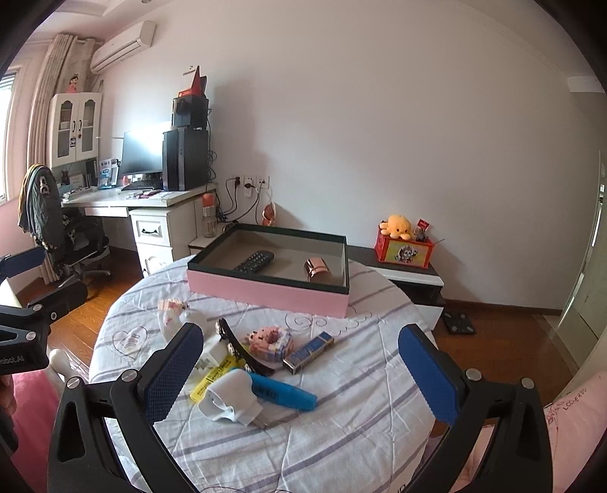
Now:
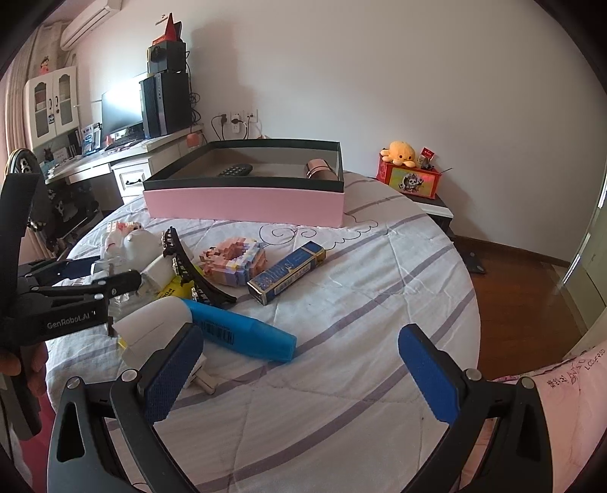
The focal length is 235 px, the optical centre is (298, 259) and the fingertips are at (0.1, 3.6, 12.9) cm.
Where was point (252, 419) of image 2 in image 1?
[291, 441]
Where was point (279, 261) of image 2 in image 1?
[303, 346]
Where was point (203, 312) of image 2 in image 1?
[258, 380]
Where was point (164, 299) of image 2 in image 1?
[235, 373]
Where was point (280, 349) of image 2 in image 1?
[306, 402]
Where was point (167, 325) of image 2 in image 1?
[240, 389]
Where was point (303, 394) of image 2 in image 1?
[321, 427]
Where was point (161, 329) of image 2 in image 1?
[239, 392]
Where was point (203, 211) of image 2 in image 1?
[237, 295]
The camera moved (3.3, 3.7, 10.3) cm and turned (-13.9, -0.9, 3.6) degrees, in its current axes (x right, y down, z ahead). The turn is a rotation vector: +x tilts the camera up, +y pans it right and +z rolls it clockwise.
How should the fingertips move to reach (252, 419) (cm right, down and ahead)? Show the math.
Match in image 1: (291, 441)
Lens distortion: too large to triangulate
Estimated depth ≈ 11.1 cm
Right of the camera ≈ -2.7 cm
Down from the camera ≈ 9.3 cm
From the fingertips = (right, down, depth) − fingertips = (-2.7, 9.3, 11.1) − (0.1, 3.6, 12.9) = (-2.8, 5.7, -1.8) cm
Between the fingers? no
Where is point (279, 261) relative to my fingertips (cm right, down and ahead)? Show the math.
Match in image 1: (303, 346)
Lens distortion: small
Without the rotation = (303, 346) rotated by (13.9, 0.9, -3.6) degrees = (310, 285)
Disparity in x = 310 − 279 = 31 px
Pixels from centre = 310 − 298 = 12 px
Depth = (focal length × move right − pixels from centre × move ahead) / disparity = (235 × 3.3 − 12 × 10.3) / 31 = (775.5 − 123.6) / 31 = 651.9 / 31 = 21.0 cm
Right of the camera = (x − centre x) × depth / focal length = (279 − 298) × 21.0 / 235 = -1.7 cm
Down from the camera = (y − centre y) × depth / focal length = (261 − 259) × 21.0 / 235 = 0.2 cm
From the fingertips = (right, down, depth) − fingertips = (-1.7, 0.2, 21.0) − (0.1, 3.6, 12.9) = (-1.8, -3.4, 8.1) cm
Between the fingers? no
